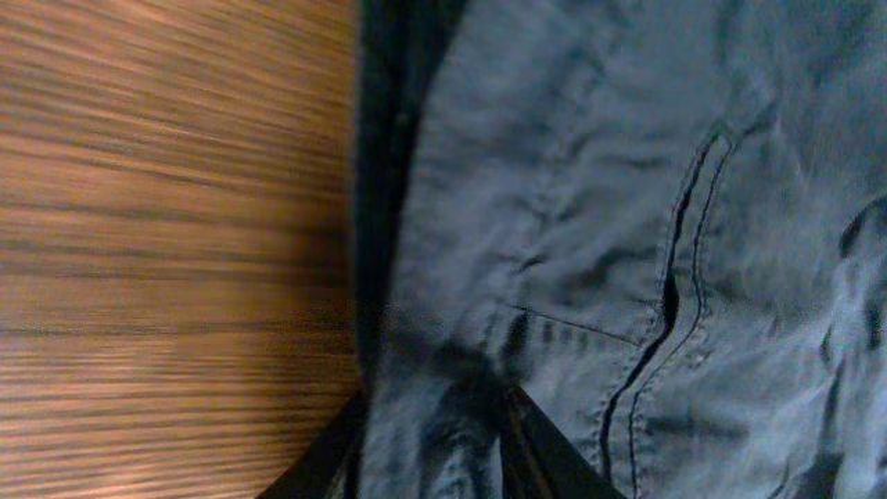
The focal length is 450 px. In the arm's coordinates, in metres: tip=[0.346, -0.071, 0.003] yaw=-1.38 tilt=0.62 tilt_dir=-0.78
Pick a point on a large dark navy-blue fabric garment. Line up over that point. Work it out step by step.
Large dark navy-blue fabric garment: at (620, 196)
Spot straight below the gripper: (420, 393)
Gap right in the picture ≈ 0.069 m
Gap up in the picture ≈ 0.046 m
Picture right, in the arm's axes = (cos(yaw), sin(yaw)) = (cos(-1.38), sin(-1.38)) = (0.190, -0.982)
Picture up, in the arm's axes = (-sin(yaw), cos(yaw)) = (0.982, 0.190)
Move = gap right × picture right + gap up × picture up = 0.069 × (0.190, -0.982) + 0.046 × (0.982, 0.190) = (0.058, -0.059) m
New position = tip + move = (0.346, -0.071) + (0.058, -0.059) = (0.404, -0.130) m
Distance to move = √(0.058² + (-0.059)²) = 0.083 m
Lined up before moving (within 0.02 m)? 0.083 ≥ 0.02, so no
